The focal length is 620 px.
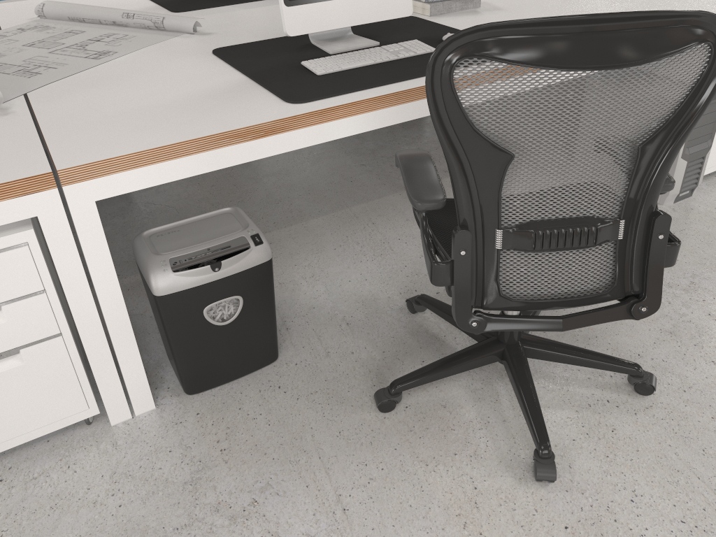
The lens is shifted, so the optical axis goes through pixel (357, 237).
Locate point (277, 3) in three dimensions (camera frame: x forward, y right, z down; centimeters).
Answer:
(284, -37, -107)

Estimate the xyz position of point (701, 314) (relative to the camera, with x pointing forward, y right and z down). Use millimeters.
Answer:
(2047, 1136, 255)

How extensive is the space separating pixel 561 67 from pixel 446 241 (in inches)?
22.8

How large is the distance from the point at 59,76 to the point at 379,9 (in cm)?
106

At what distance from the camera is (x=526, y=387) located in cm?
165

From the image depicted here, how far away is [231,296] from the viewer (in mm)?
1696

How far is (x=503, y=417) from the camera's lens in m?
1.70

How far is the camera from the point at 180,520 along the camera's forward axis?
4.83ft

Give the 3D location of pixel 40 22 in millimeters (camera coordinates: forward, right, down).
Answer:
(2665, -1365, -923)

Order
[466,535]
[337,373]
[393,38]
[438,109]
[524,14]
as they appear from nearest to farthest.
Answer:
1. [438,109]
2. [466,535]
3. [337,373]
4. [393,38]
5. [524,14]

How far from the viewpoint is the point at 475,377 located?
1.84 m

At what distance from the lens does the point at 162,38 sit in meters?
2.35

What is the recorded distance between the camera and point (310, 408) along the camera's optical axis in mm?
1759

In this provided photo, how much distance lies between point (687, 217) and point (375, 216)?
51.1 inches

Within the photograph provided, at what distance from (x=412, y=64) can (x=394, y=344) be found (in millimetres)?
879

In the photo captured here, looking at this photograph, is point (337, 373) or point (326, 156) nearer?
point (337, 373)

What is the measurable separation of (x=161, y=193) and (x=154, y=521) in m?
1.78

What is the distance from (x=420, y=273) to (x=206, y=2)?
1.65m

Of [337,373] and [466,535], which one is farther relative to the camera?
[337,373]

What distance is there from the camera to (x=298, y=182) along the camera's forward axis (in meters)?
2.99

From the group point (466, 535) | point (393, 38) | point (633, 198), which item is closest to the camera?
point (633, 198)

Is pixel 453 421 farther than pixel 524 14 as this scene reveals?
No

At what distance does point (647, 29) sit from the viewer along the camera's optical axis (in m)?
1.10
